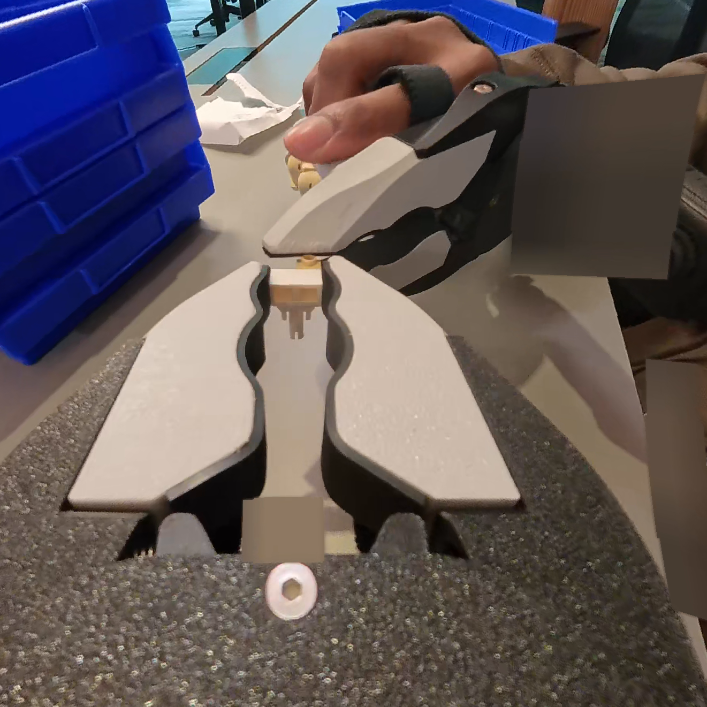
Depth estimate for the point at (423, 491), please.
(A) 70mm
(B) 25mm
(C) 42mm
(A) 70mm

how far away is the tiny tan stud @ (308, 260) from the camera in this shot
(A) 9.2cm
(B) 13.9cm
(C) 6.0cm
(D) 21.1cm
(B) 13.9cm

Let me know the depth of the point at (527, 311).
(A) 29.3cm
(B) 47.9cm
(A) 29.3cm

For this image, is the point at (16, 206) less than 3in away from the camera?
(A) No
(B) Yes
(A) No

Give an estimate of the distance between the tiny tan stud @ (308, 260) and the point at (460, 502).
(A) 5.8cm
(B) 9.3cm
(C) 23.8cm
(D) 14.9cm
(B) 9.3cm

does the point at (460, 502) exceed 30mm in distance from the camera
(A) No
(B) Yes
(B) Yes

